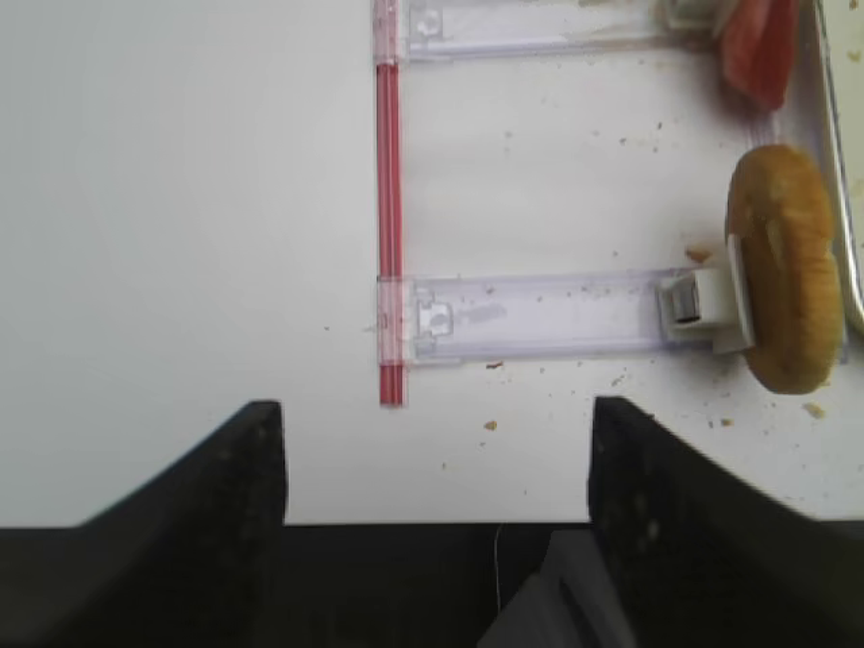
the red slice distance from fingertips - 0.218m.
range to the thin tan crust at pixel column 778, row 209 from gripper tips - 0.144m.
